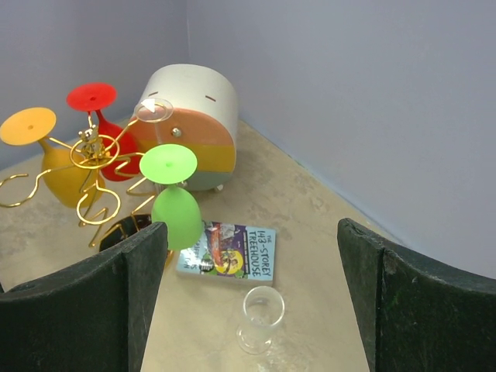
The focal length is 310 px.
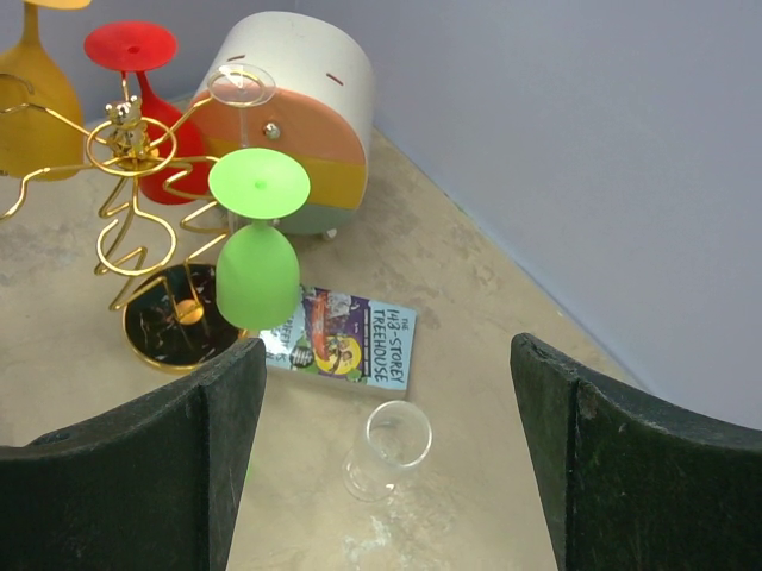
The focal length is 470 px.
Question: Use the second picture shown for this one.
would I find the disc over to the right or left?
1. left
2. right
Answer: 1

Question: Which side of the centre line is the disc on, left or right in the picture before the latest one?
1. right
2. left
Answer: 2

